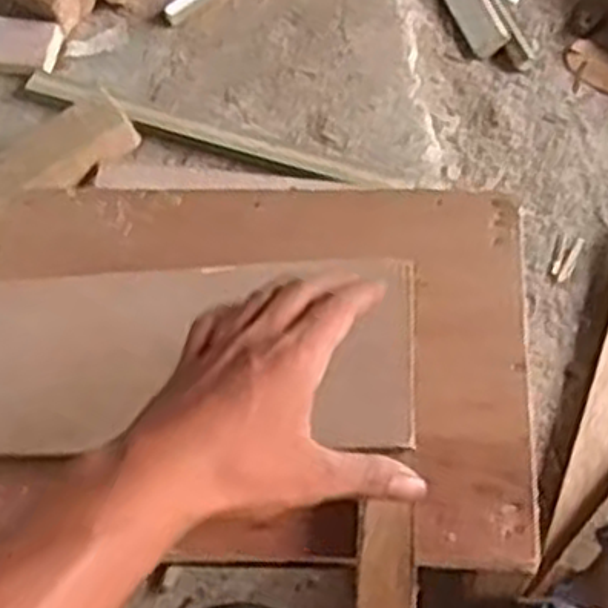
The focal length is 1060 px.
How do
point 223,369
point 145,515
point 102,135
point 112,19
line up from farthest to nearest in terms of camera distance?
point 112,19 → point 102,135 → point 223,369 → point 145,515

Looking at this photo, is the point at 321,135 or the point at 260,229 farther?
the point at 321,135

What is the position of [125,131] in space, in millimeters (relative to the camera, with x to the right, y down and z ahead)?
(-150, -145, 894)

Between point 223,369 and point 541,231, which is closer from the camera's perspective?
point 223,369

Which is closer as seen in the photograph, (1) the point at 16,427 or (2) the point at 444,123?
(1) the point at 16,427

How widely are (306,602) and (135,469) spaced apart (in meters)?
0.39

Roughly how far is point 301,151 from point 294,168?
0.053 feet

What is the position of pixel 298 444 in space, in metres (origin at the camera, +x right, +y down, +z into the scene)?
(-0.002, 0.060, 0.455)

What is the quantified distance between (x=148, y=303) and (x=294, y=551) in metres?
0.17

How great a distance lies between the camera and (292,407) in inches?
18.05

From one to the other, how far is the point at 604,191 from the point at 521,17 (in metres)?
0.20

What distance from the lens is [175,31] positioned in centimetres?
98.7

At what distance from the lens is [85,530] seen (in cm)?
39.1

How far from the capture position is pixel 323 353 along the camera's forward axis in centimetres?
47.8

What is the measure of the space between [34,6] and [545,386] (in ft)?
1.86

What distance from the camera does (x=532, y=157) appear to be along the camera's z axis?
3.046 feet

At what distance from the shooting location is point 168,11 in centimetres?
98.3

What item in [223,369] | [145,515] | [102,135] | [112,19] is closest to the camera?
[145,515]

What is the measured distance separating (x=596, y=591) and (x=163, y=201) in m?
0.37

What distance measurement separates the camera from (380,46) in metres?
0.97

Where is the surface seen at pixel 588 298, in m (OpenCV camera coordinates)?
(0.234, -0.004, 0.868)

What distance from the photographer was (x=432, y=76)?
3.159 ft

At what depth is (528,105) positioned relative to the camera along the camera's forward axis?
951mm
